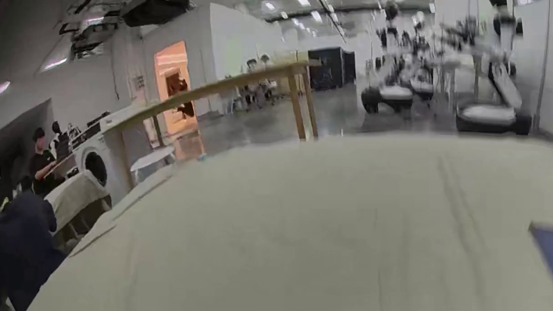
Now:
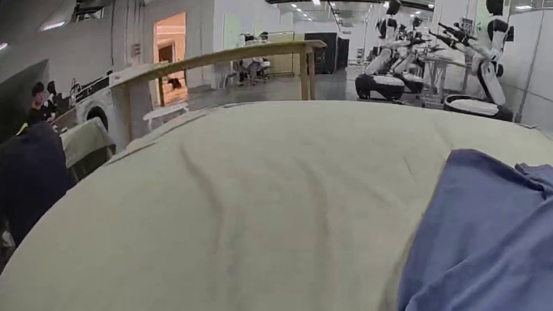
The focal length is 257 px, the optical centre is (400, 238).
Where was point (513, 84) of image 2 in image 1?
[528, 83]
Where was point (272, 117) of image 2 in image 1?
[233, 180]
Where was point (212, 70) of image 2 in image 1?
[218, 97]
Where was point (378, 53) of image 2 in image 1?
[382, 63]
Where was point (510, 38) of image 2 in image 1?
[519, 33]
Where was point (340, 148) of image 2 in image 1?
[288, 261]
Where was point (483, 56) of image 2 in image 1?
[493, 57]
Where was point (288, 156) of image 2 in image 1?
[215, 289]
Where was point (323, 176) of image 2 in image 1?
out of view
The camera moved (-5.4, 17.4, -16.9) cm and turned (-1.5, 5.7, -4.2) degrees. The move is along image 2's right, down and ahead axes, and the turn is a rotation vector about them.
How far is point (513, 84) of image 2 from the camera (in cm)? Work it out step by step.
In image 1: (528, 83)
Lens distortion: too large to triangulate
Depth by eye ≈ 304.1 cm
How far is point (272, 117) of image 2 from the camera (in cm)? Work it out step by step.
In image 1: (233, 180)
Lens distortion: too large to triangulate
Depth by eye ≈ 63.0 cm
